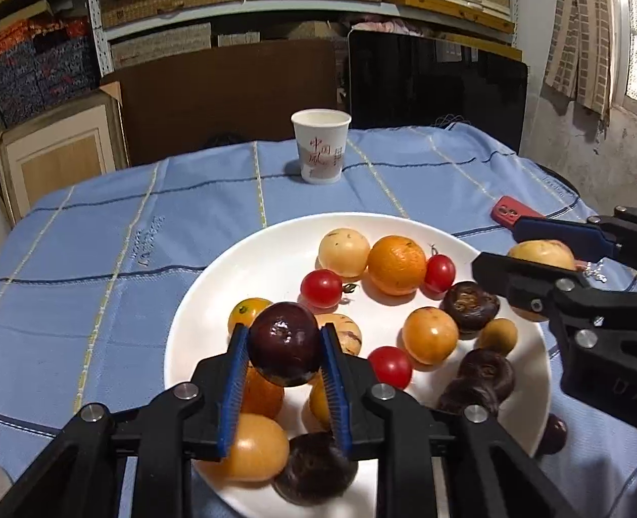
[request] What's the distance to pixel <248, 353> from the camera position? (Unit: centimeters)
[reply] Approx. 10.7 centimeters
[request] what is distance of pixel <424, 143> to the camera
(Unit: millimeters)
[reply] Approx. 502 millimeters
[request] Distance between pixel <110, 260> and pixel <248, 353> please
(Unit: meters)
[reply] Approx. 0.254 meters
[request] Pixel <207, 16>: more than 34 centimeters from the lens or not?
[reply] Yep
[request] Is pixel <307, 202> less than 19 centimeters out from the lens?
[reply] Nope
